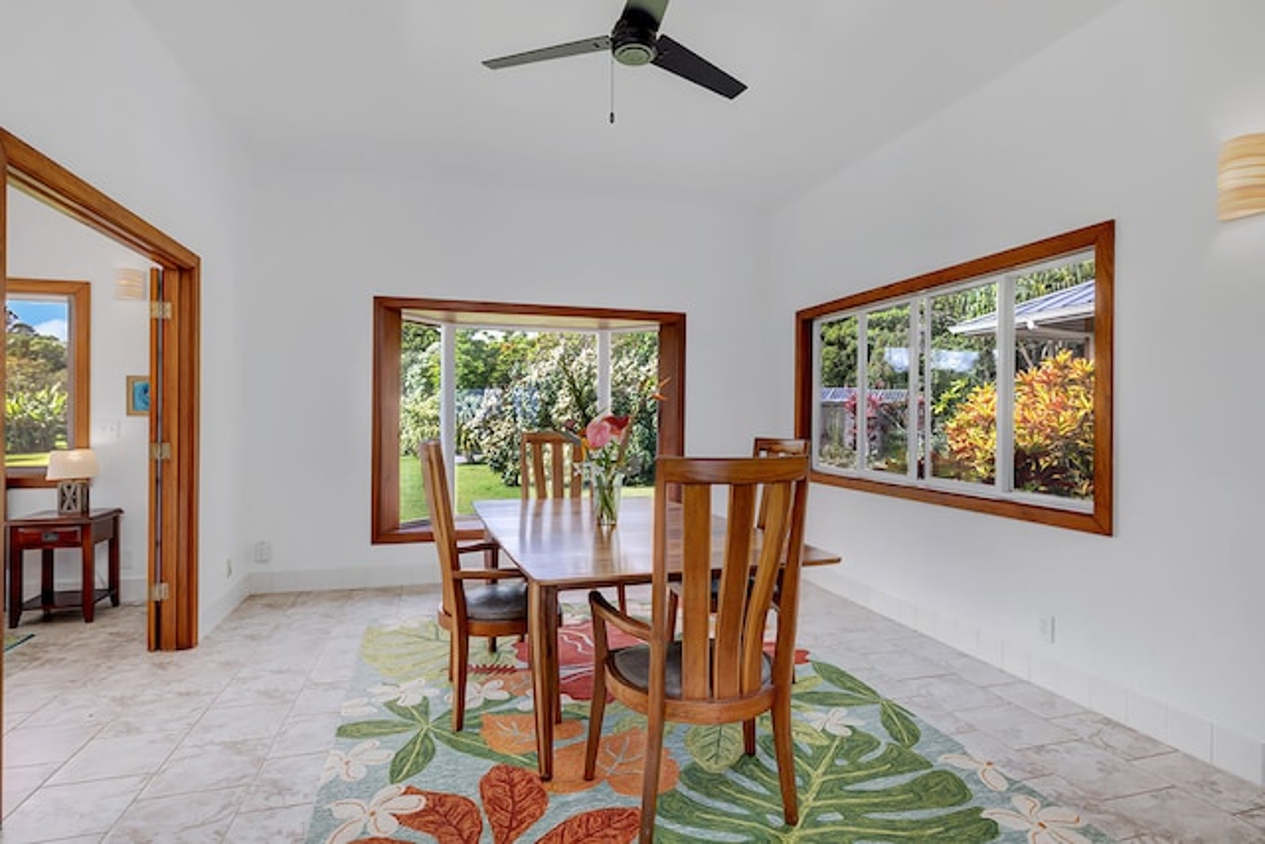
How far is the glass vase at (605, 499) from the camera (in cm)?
290.4
